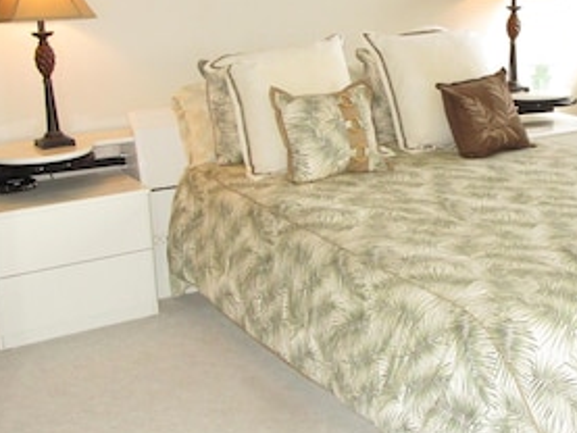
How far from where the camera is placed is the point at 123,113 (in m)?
4.25

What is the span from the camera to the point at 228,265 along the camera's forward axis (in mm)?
3448

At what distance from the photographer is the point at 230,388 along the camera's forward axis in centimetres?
330

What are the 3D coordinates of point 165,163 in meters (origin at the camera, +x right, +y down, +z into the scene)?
(-0.50, -0.22, 3.98)

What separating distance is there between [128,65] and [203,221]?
939 mm

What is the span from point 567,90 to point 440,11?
1.02 meters

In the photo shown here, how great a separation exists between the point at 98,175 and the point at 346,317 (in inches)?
66.7

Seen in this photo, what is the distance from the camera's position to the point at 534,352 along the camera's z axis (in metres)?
2.28

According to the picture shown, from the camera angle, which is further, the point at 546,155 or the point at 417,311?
the point at 546,155

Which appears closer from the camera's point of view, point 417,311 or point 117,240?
point 417,311

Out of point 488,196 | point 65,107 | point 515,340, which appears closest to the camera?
point 515,340

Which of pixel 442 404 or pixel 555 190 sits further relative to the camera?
pixel 555 190

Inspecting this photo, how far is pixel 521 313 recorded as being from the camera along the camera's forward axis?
233cm

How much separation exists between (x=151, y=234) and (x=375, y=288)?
59.0 inches

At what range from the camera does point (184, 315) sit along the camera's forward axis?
3.96m

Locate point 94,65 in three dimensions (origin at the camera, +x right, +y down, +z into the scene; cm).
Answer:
(-83, -65, 413)

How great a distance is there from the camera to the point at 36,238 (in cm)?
363

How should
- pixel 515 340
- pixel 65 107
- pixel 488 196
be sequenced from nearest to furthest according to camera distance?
pixel 515 340 < pixel 488 196 < pixel 65 107

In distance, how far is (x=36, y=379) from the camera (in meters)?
3.43

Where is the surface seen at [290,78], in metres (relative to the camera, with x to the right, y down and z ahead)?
(0.01, -0.55, 3.75)

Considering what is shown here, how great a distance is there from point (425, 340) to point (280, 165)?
1.42 meters

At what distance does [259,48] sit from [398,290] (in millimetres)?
2190

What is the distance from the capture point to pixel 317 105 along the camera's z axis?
362 centimetres
